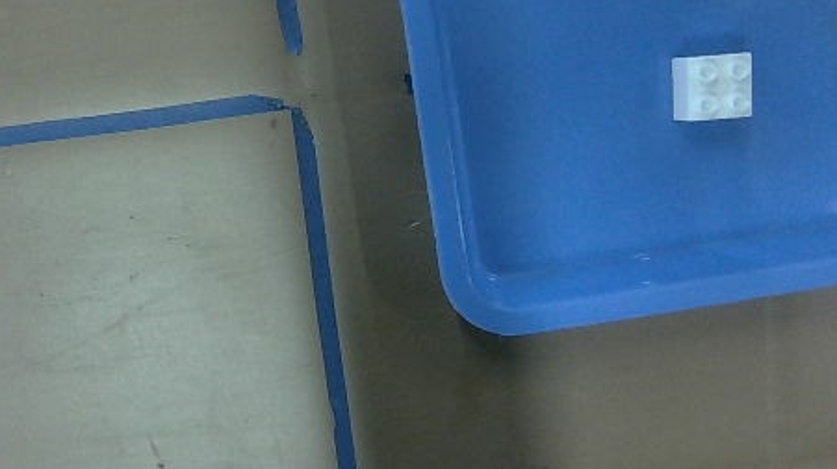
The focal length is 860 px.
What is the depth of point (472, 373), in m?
0.471
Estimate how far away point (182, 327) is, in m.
0.466
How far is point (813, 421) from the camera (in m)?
0.477
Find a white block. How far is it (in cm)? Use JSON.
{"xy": [709, 84], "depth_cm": 42.8}
